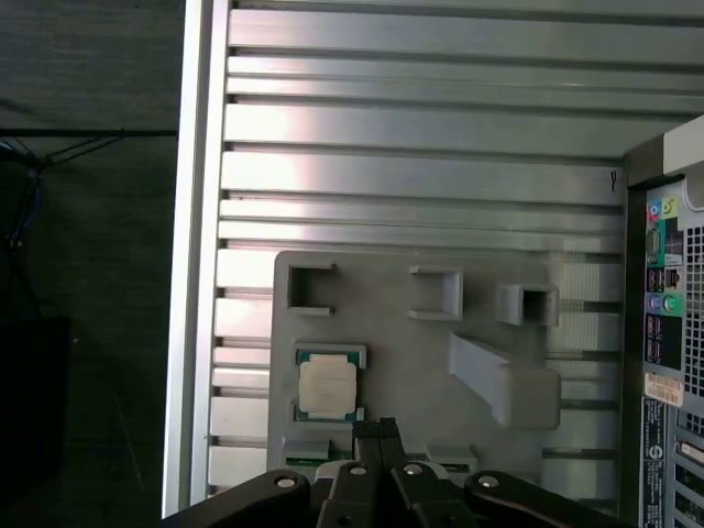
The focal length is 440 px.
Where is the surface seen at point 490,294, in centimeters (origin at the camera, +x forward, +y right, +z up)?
(34.7, 11.1, -2.0)

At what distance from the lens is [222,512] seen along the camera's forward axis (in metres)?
0.088

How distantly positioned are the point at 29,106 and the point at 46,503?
3.646 ft

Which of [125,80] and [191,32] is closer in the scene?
[191,32]

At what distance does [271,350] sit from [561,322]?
0.770 feet

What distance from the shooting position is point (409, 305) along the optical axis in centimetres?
34.6

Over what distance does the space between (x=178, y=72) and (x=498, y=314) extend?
122.6 cm

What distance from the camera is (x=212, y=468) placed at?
350 mm

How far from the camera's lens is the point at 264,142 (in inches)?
14.09

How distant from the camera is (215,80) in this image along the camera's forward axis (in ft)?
1.173

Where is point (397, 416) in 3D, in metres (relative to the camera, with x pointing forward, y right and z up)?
(0.344, 0.038, -0.117)

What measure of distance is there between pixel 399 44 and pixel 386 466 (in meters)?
0.341

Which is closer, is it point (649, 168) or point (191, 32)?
point (649, 168)

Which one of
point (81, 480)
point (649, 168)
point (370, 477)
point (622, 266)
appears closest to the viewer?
point (370, 477)

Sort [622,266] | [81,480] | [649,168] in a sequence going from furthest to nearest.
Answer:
[81,480] → [622,266] → [649,168]

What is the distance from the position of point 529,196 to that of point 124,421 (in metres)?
1.228

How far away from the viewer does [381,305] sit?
1.137 feet

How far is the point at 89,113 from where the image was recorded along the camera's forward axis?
1.232 meters

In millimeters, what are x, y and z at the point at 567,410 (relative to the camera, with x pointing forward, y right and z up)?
(351, 176, -115)

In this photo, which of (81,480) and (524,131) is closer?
(524,131)

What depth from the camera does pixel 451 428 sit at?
1.127 feet

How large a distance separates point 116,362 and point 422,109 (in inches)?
45.68

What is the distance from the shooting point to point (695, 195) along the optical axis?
0.289 meters
